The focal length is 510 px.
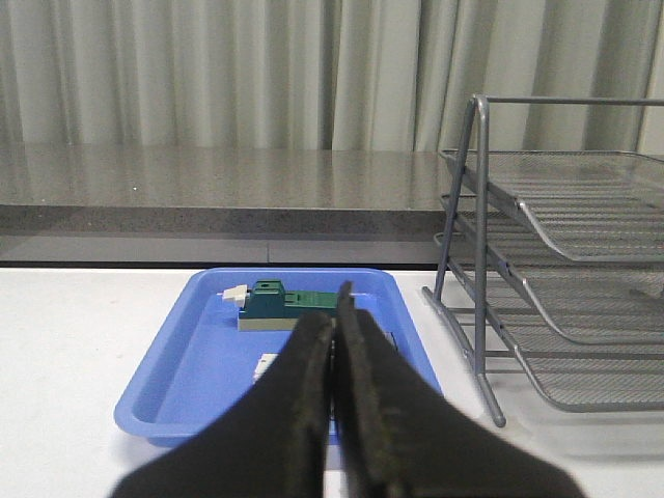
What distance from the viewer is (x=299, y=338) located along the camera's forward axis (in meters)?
0.10

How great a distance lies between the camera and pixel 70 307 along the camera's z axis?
0.63 m

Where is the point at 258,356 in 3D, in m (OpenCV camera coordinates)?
(-0.077, 0.135, 0.528)

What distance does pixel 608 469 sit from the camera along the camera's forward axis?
15.32 inches

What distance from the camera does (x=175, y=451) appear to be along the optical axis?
0.208 ft

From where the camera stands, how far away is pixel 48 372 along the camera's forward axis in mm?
499

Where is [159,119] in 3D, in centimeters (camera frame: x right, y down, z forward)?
(-42.6, -26.1, 125.7)

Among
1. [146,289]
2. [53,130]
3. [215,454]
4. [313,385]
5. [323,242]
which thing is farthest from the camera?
[53,130]

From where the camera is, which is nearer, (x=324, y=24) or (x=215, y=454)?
(x=215, y=454)

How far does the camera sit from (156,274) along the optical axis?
733 millimetres

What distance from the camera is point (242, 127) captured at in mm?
1290

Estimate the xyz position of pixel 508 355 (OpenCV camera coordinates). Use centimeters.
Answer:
(17.6, 12.9, 51.2)

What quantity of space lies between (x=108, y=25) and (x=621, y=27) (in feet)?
4.02

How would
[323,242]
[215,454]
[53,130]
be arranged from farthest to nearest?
[53,130], [323,242], [215,454]

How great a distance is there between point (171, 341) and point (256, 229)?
0.887ft

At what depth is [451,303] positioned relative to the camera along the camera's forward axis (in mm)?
643

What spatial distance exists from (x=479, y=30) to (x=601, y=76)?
1.049 feet

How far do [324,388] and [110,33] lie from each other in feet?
4.38

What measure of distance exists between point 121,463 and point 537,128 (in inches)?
48.11

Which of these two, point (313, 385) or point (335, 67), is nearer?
point (313, 385)

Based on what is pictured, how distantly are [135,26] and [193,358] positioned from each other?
0.92 meters

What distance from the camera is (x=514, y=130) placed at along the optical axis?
4.197ft

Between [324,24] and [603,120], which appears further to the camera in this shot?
[603,120]
